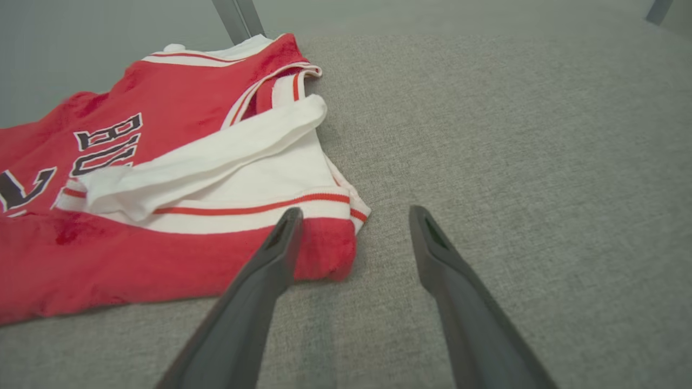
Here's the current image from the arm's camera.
The camera sees point [416, 333] at a depth of 10.4 cm.
The camera sees point [102, 46] at a depth of 49.2 cm.
The camera sees point [408, 179] at a depth of 14.2 cm.
The camera sees point [327, 55] at a depth of 24.0 cm.
The camera sees point [474, 20] at a depth of 24.5 cm.
The camera sees point [453, 184] at a depth of 13.7 cm.
Point [148, 275] is at a depth of 12.4 cm.
